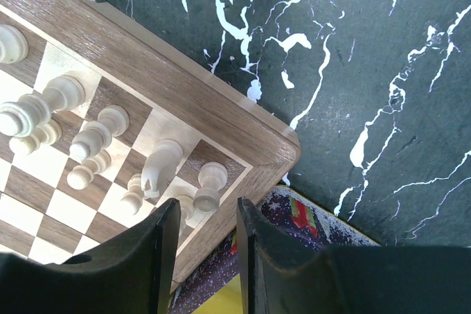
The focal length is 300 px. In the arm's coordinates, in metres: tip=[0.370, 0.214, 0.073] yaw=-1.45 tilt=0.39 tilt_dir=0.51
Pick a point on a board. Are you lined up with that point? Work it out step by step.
Board: at (4, 200)
Going straight down, the gripper lands at: (207, 202)
Gap right in the image ≈ -0.152 m
Gap up in the image ≈ -0.035 m
Image right, in the arm's axes = (cos(yaw), sin(yaw)) = (cos(-1.45), sin(-1.45)) = (0.121, -0.993)
Image up, in the arm's axes = (-sin(yaw), cos(yaw)) = (0.993, 0.121)
Move = gap right × image right + gap up × image up = -0.152 × (0.121, -0.993) + (-0.035) × (0.993, 0.121) = (-0.053, 0.147) m
Target = tip + move = (0.370, 0.214) + (-0.053, 0.147) = (0.317, 0.361) m
Distance to move = √((-0.053)² + 0.147²) = 0.156 m
Lined up (within 0.02 m)? 0.156 ≥ 0.02, so no
